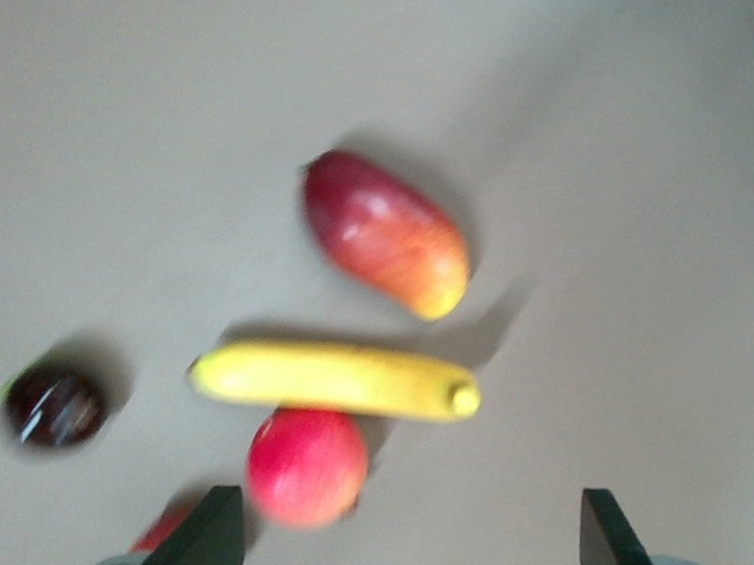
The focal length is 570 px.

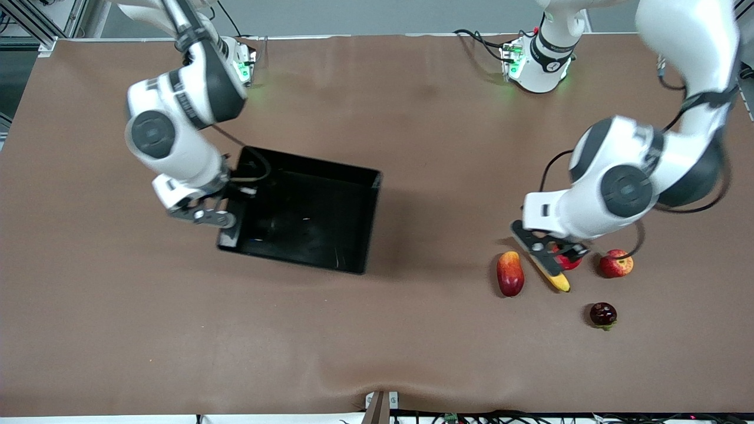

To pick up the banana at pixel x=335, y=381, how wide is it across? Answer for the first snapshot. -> 0.044m
